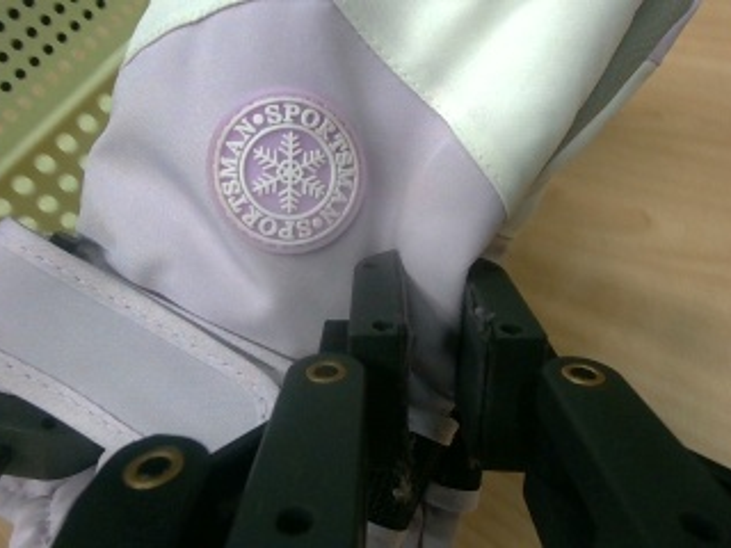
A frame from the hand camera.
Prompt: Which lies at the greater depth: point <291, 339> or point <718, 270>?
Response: point <718, 270>

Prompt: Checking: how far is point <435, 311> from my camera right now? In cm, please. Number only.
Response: 9.6

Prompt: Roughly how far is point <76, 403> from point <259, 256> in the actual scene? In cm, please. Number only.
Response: 4.3

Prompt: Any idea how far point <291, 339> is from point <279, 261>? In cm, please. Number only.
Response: 1.5

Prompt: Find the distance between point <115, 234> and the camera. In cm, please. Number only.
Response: 10.3

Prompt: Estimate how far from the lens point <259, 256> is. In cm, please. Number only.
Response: 9.5

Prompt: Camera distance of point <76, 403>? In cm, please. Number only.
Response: 9.3

